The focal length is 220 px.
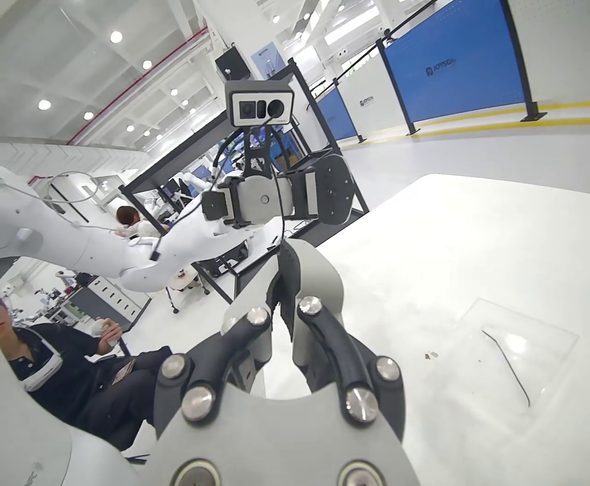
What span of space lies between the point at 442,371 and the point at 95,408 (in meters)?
1.047

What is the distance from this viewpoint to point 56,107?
2940mm

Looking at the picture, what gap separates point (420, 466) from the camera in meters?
0.194

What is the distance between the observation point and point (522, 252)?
298 mm

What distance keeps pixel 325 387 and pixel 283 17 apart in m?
4.261

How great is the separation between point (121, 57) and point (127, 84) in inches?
23.34

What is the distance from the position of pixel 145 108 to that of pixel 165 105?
1.153ft

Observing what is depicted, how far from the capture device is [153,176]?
2.749 feet

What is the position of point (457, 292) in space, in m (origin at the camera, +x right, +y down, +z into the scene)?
(0.235, 0.086, 0.310)

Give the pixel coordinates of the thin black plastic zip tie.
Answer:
(509, 364)

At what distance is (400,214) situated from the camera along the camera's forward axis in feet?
1.757

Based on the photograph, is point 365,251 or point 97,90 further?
point 97,90

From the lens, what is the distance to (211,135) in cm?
85.2

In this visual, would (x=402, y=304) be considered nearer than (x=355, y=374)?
No

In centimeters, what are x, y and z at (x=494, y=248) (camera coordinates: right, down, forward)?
(30.7, 2.7, 32.8)

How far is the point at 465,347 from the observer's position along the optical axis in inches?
9.92

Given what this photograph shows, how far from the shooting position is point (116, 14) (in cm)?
226.1

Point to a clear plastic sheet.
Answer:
(548, 341)

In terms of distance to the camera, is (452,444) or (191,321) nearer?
(452,444)
